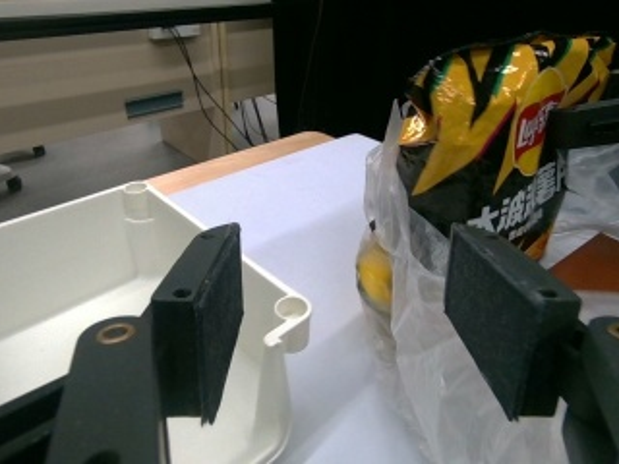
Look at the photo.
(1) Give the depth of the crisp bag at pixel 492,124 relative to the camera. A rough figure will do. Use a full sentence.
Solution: Along the camera's viewing axis, the crisp bag at pixel 492,124 is 20 cm out.
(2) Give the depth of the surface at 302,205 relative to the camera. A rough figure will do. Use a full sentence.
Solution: Along the camera's viewing axis, the surface at 302,205 is 45 cm out.
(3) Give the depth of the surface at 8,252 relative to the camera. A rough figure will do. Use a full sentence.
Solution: Along the camera's viewing axis, the surface at 8,252 is 27 cm out.
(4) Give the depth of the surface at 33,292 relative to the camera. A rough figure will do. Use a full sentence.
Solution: Along the camera's viewing axis, the surface at 33,292 is 29 cm out.
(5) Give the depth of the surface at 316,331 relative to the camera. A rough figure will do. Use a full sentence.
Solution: Along the camera's viewing axis, the surface at 316,331 is 31 cm out.
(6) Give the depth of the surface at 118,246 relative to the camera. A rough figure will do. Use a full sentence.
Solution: Along the camera's viewing axis, the surface at 118,246 is 32 cm out.
